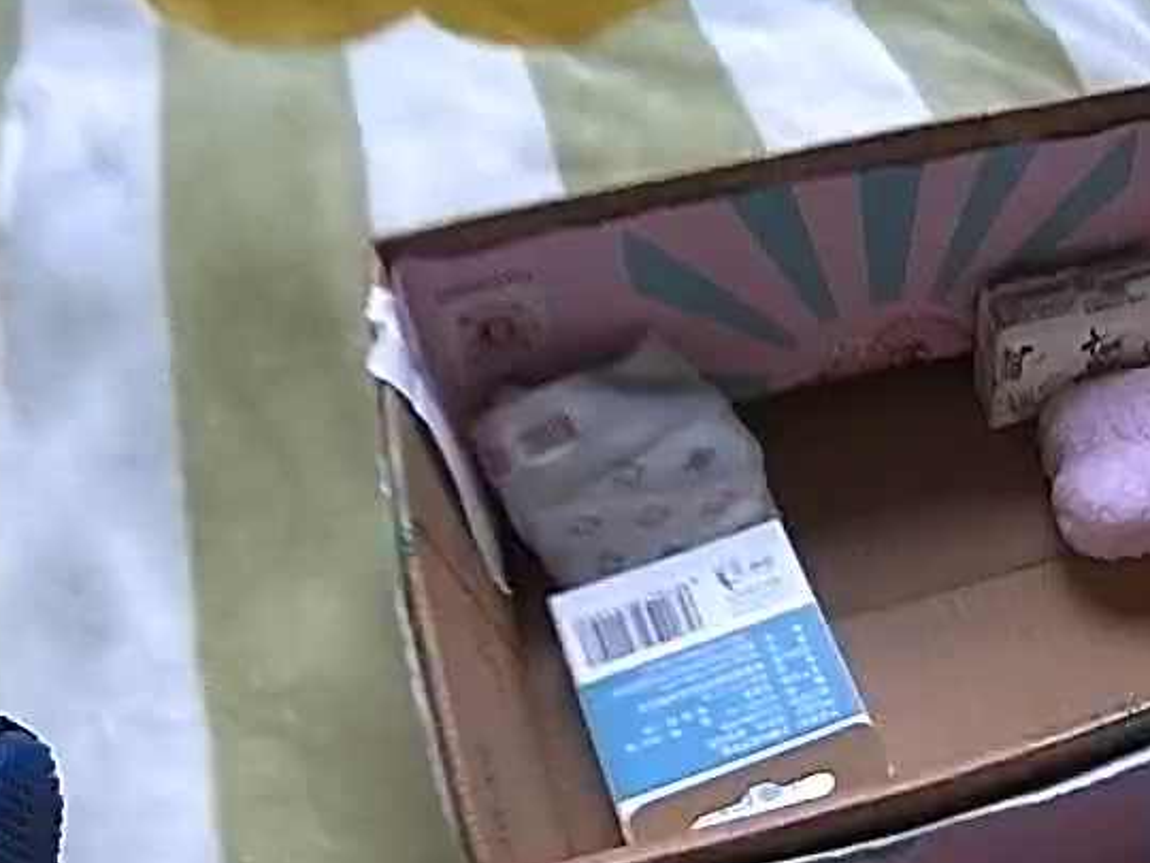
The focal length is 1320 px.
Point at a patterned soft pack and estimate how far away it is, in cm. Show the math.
Pixel: (627, 465)
Edges: (499, 503), (742, 423)
Size in pixels = √((742 - 499)² + (503 - 423)²) = 256 px
True size ≈ 6.9 cm
Depth = focal length · true size / size in pixels = 1320 · 6.9 / 256 = 35.6 cm
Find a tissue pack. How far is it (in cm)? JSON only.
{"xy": [1085, 327], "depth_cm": 36.8}
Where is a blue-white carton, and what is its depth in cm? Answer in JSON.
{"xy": [712, 689], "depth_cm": 31.7}
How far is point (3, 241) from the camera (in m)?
0.438
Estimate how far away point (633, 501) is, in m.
0.352
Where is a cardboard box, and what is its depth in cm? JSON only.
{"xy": [786, 252], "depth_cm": 35.8}
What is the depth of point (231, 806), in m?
0.338
